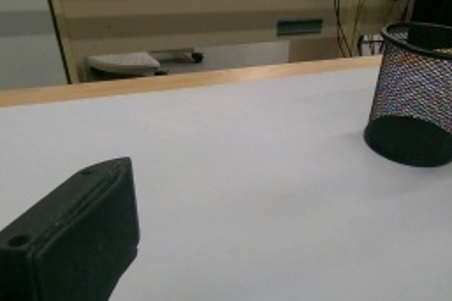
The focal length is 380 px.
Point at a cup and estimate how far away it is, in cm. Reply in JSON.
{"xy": [438, 57], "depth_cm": 27.0}
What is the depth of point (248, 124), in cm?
36.9
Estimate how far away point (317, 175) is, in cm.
30.3
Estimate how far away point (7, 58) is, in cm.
120.4
